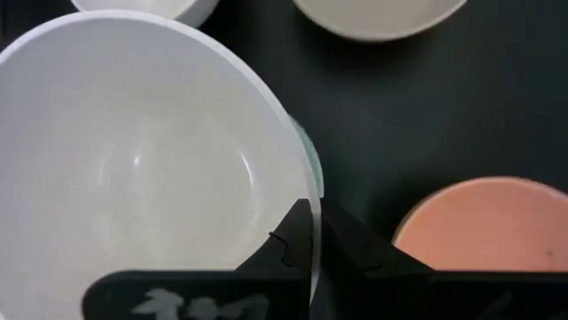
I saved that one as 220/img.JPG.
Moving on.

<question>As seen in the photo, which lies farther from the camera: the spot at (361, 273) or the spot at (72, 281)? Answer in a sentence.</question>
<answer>I think the spot at (72, 281).</answer>
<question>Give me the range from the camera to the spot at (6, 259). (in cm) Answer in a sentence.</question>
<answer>It's about 13.4 centimetres away.</answer>
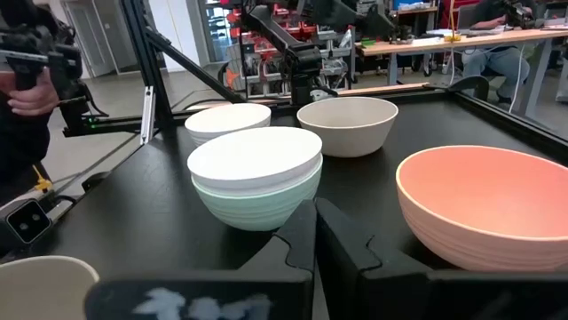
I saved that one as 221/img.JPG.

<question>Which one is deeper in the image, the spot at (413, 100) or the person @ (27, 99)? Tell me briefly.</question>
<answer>The spot at (413, 100), I'd say.</answer>
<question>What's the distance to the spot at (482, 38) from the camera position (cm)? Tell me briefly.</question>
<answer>Approximately 203.8 centimetres.</answer>
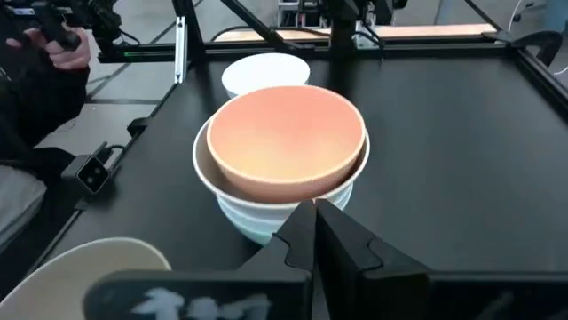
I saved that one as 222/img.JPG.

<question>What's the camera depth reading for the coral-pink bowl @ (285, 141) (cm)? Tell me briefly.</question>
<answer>About 33.1 centimetres.</answer>
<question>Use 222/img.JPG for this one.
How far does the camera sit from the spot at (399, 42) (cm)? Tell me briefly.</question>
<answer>67.4 centimetres from the camera.</answer>
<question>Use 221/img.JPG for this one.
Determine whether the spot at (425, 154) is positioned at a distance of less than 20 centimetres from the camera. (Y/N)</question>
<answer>N</answer>
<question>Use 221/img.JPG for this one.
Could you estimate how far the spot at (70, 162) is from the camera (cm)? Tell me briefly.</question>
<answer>Approximately 284.7 centimetres.</answer>
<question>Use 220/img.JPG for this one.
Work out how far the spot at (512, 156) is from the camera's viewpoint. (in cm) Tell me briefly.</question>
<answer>27.0 centimetres from the camera.</answer>
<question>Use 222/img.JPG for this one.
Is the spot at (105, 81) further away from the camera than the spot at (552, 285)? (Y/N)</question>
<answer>Y</answer>
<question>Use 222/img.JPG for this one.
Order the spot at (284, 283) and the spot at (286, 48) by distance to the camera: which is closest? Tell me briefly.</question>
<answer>The spot at (284, 283).</answer>
